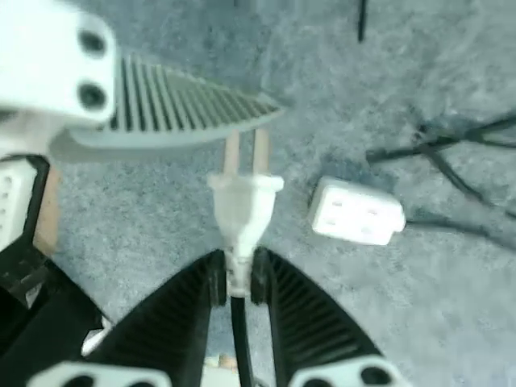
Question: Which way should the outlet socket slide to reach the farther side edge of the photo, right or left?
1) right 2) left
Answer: 2

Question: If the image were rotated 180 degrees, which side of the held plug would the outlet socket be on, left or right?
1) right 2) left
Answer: 2

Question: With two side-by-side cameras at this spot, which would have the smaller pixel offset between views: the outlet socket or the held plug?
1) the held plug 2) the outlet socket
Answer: 2

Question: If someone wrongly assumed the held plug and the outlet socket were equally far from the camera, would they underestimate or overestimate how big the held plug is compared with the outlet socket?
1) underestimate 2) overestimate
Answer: 2

